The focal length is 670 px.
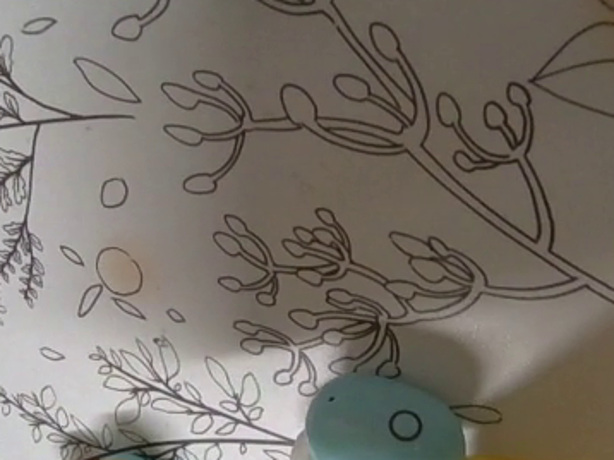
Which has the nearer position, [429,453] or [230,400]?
[429,453]

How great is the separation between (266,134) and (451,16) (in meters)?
0.028

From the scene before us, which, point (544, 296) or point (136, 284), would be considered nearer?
point (544, 296)

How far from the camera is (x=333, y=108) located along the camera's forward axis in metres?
0.083

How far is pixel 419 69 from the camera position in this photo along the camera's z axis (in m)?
0.077

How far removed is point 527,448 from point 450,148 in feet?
0.141

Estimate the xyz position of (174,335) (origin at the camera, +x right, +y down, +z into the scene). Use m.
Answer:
(-0.022, 0.017, 0.109)

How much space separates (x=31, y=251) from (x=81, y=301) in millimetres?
12

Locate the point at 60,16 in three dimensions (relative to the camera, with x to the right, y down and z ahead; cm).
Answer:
(-3.5, -3.0, 9.3)

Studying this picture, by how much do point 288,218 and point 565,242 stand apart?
0.035 metres

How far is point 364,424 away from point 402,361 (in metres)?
0.010

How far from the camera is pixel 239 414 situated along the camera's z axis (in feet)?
0.360

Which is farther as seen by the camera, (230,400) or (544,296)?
(230,400)

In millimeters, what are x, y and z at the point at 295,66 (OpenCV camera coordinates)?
(-1, -20, 83)

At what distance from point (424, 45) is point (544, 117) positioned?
0.015 meters

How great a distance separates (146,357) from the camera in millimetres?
113

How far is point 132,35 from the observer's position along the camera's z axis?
3.53 inches

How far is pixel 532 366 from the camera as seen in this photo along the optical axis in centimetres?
8.6

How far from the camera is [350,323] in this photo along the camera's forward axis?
9.4 cm

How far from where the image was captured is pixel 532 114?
74mm

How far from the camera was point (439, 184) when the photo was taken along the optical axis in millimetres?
82
